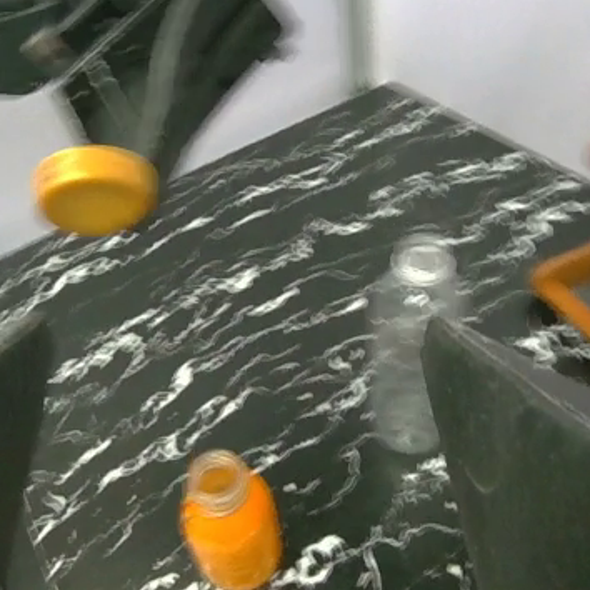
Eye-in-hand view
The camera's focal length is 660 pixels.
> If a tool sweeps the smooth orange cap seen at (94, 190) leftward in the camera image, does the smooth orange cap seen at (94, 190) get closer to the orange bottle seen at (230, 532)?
no
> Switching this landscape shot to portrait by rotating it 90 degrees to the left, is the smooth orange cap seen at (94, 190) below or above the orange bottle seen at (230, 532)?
below
